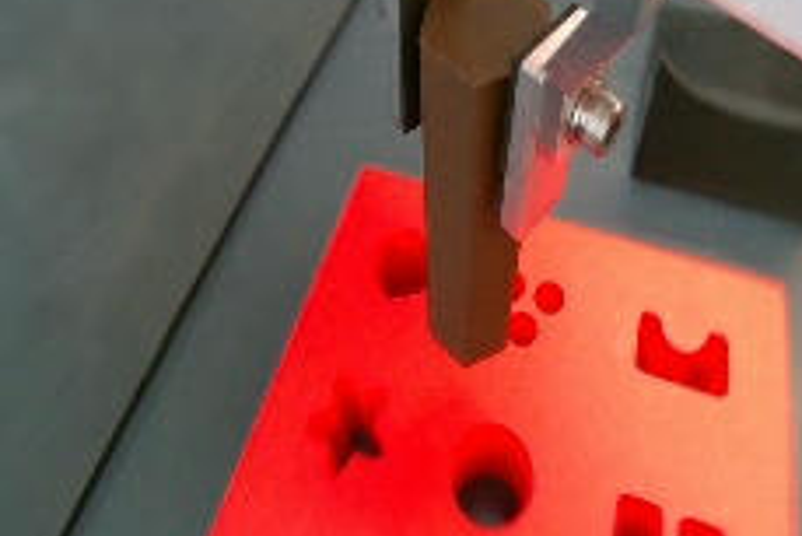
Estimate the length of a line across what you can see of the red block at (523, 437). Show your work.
Actual size ≈ 23.9 cm
Edge pixels: (253, 437), (793, 437)
Apparent size = 793 − 253 = 540 px
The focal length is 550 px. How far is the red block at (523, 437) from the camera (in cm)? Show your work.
Depth = focal length × actual size / apparent size = 550 × 23.9 / 540 = 24.3 cm
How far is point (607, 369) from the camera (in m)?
0.255
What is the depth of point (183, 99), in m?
0.353
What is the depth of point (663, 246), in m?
0.347
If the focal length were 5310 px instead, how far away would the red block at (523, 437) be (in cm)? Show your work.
Depth = focal length × actual size / apparent size = 5310 × 23.9 / 540 = 235.0 cm
